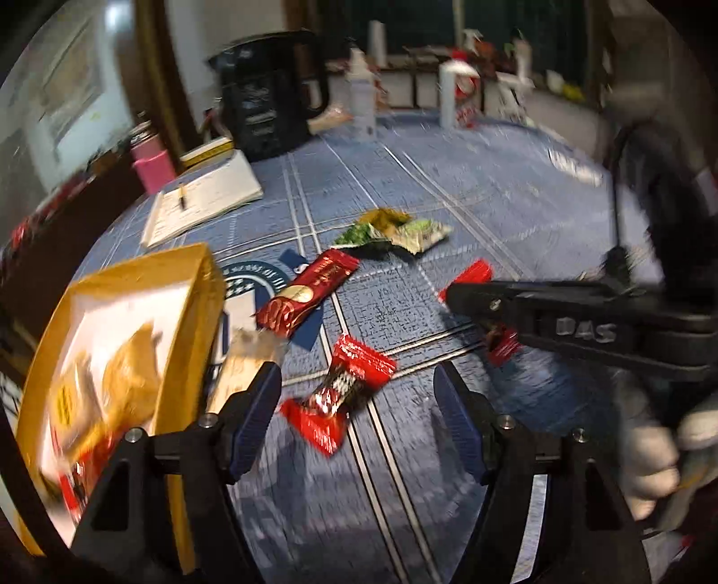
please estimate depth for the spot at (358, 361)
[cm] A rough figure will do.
15 centimeters.

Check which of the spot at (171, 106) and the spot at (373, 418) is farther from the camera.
The spot at (171, 106).

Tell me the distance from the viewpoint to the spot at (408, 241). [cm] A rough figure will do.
21 centimeters.

